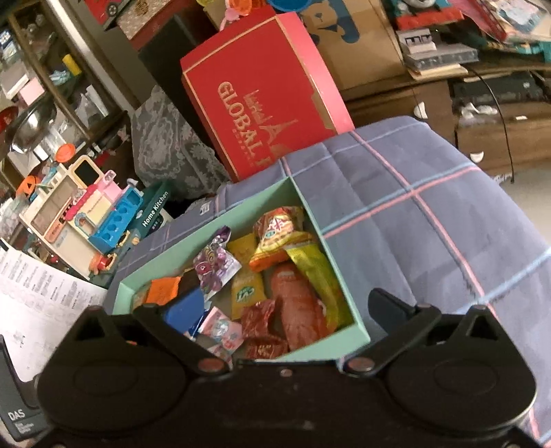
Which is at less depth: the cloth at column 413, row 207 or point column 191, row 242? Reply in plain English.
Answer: From the camera's viewpoint, the closer of the cloth at column 413, row 207 and point column 191, row 242 is the cloth at column 413, row 207.
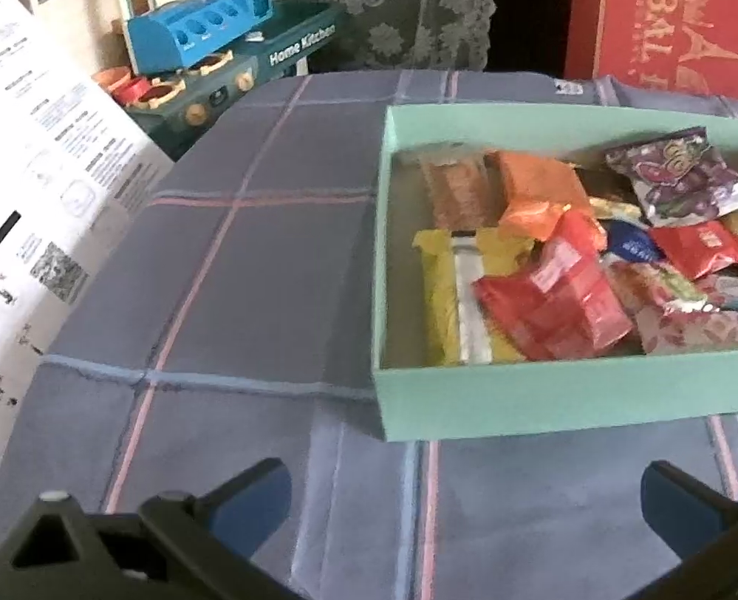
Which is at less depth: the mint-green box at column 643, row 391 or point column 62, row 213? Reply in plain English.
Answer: From the camera's viewpoint, the closer of the mint-green box at column 643, row 391 and point column 62, row 213 is the mint-green box at column 643, row 391.
